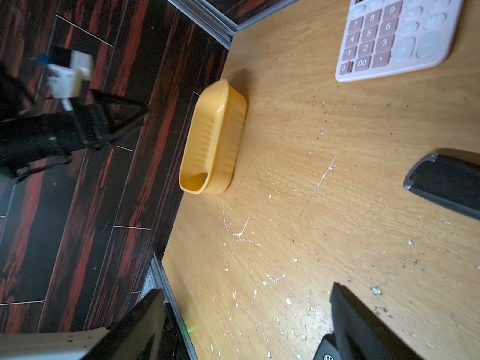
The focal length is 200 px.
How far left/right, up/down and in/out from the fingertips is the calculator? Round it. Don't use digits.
right by seventeen centimetres, up by twelve centimetres, forward by twenty-two centimetres

